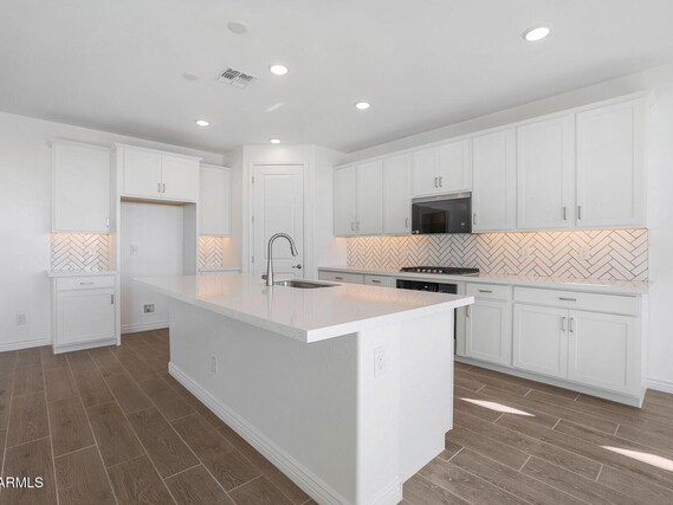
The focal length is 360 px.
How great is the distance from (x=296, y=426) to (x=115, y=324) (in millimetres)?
3335

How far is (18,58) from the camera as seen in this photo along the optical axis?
2.70m

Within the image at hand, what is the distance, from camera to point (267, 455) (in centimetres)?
194

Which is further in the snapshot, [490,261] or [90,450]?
[490,261]

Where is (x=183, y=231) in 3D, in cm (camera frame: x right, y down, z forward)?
(-222, -31, 517)

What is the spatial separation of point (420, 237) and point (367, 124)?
60.2 inches

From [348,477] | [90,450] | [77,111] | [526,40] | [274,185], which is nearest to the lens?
[348,477]

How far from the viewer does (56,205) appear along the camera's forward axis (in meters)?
3.97

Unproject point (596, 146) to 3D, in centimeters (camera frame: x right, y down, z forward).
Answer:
(210, -86, 287)

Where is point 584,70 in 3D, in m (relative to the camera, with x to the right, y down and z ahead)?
(1.98, -1.45, 2.83)

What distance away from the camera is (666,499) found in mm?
1615

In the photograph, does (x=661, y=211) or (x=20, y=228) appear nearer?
(x=661, y=211)

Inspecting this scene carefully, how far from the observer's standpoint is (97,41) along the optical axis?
8.11ft

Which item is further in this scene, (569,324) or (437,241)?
(437,241)

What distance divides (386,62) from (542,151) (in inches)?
63.5

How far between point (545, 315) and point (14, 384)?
14.5ft

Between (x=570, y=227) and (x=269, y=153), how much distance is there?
3.75 metres

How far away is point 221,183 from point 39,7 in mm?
3132

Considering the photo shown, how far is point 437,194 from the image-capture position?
3.95 m

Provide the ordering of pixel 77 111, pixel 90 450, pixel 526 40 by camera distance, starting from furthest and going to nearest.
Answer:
pixel 77 111 > pixel 526 40 > pixel 90 450

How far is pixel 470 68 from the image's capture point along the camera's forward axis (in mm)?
2822

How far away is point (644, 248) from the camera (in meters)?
2.90

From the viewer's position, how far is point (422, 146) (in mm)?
4092
